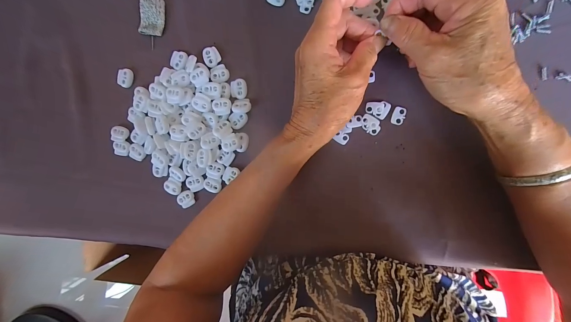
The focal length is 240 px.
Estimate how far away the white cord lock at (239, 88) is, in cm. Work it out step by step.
Endpoints: (239, 78), (239, 99)
Physical size ≈ 2.4 cm
Size in the image = 99 - 78 = 21 px
Distance = focal length × physical size / size in the image = 240 × 2.4 / 21 = 27.4 cm
